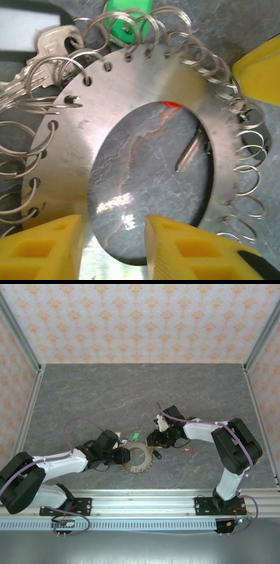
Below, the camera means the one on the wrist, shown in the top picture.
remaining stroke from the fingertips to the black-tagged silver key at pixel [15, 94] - 0.017 metres
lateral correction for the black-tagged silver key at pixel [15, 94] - Left
